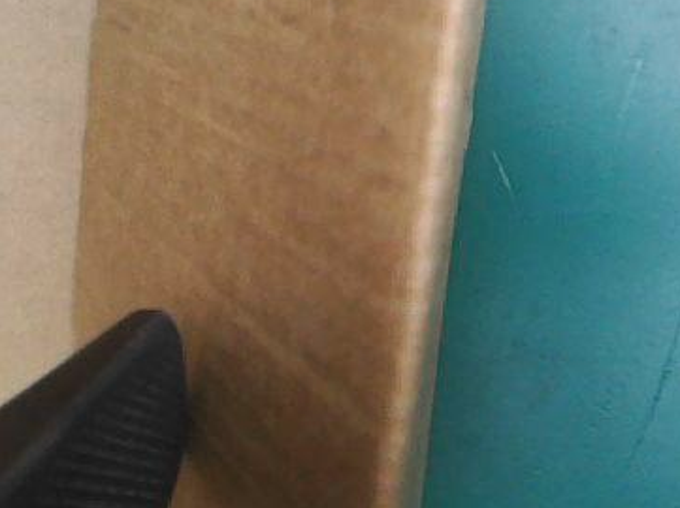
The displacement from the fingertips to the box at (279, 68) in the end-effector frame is 0.021 m to the left, 0.042 m up and 0.003 m forward.
